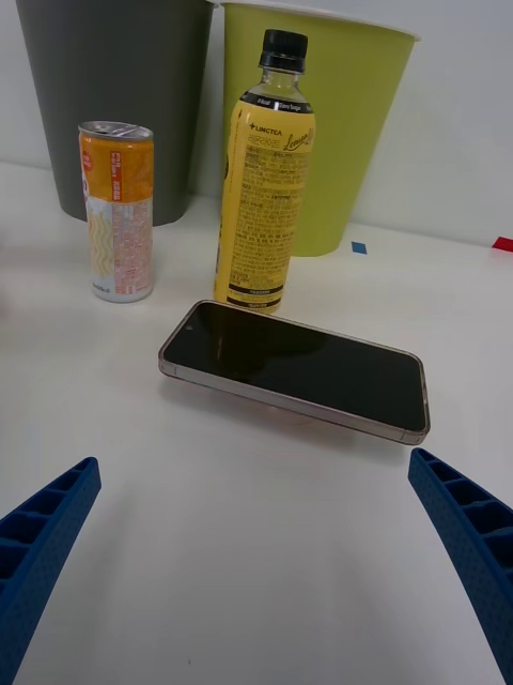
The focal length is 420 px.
Side to side, the width of the orange can is about 4.9 centimetres.
The z-distance from the camera to the bottle is 30.3 centimetres.
The camera is separated from the orange can by 31.1 centimetres.
The actual length of the orange can is close to 13.9 centimetres.
